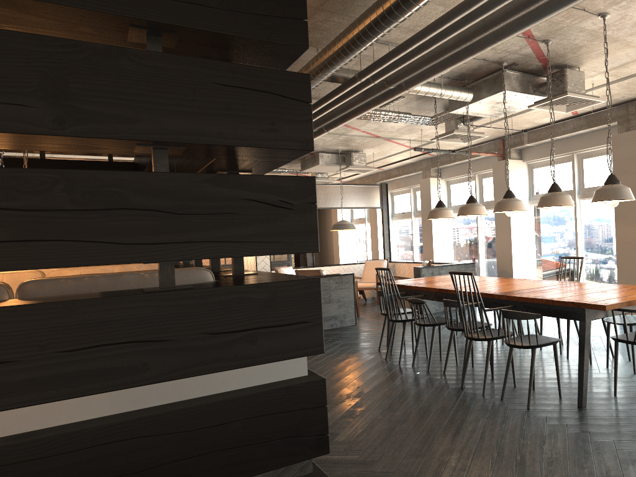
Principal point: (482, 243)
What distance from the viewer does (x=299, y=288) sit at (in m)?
1.92

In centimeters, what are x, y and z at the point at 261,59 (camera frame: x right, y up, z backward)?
(-87, 73, -204)

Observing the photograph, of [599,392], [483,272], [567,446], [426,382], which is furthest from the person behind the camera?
[483,272]

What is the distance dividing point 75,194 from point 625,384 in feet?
13.1

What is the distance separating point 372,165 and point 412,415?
9.18 m

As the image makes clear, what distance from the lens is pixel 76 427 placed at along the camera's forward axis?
1.56 meters

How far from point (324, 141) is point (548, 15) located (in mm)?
6631

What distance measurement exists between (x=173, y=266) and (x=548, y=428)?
2576 mm

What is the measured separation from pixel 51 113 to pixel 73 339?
663 millimetres

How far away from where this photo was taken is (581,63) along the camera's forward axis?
18.0 feet

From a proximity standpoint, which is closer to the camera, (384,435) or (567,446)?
(567,446)

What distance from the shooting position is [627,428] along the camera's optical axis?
11.2 ft

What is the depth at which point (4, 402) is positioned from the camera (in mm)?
1433

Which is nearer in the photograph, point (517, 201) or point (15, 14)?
point (15, 14)

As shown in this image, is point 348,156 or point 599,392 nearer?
point 599,392

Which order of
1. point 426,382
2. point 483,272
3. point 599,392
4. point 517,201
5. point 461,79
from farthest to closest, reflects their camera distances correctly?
point 483,272 → point 461,79 → point 517,201 → point 426,382 → point 599,392

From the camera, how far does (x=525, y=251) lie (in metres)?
9.55

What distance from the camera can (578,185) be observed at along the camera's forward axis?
8.69 metres

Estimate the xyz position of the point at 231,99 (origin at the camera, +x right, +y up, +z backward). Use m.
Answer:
(-0.87, 0.50, -1.79)

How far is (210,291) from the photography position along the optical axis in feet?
5.72

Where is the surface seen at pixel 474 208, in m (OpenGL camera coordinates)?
(-0.09, 0.39, -5.75)

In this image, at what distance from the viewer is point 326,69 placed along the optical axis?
14.4ft

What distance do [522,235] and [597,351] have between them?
4.14 meters
